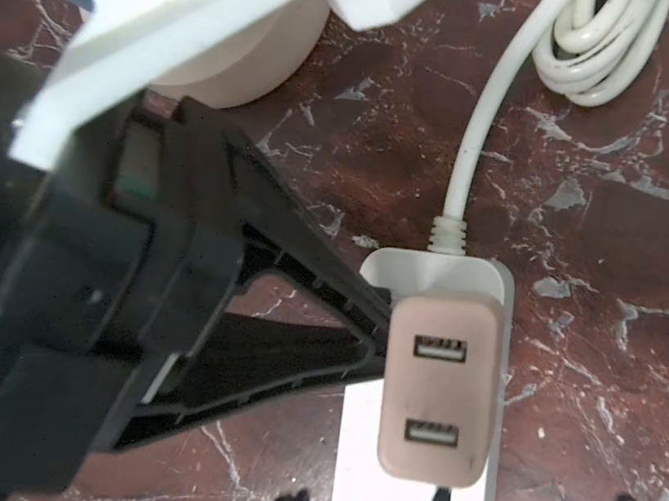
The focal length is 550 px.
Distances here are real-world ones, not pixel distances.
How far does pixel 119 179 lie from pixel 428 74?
0.144 meters

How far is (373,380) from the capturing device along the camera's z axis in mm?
175

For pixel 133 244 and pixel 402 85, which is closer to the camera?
pixel 133 244

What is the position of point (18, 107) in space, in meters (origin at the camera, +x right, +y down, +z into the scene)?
(-0.057, -0.025, 0.117)

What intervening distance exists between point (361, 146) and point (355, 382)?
0.300ft

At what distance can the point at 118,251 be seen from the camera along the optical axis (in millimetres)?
90

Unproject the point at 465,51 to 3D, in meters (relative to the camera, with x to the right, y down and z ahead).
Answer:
(0.052, -0.073, 0.205)

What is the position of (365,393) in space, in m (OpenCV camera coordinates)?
(0.012, 0.043, 0.183)

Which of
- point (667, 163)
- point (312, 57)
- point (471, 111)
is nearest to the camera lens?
point (667, 163)

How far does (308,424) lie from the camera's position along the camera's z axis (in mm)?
224

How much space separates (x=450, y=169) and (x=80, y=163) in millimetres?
138

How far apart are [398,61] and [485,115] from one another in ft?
0.171

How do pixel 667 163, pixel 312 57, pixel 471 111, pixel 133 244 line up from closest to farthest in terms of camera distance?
pixel 133 244, pixel 667 163, pixel 471 111, pixel 312 57

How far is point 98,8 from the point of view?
11.0 cm

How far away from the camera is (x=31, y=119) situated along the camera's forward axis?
10.0 centimetres

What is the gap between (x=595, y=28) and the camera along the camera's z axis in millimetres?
160

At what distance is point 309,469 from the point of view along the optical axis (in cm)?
22.3

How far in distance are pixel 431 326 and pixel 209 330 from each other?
53 mm

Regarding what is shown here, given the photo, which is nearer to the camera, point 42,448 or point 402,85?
point 42,448

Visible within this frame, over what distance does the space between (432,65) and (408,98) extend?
0.015 m

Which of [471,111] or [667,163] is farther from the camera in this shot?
[471,111]

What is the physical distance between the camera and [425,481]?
13.2cm

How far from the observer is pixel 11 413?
0.096 metres
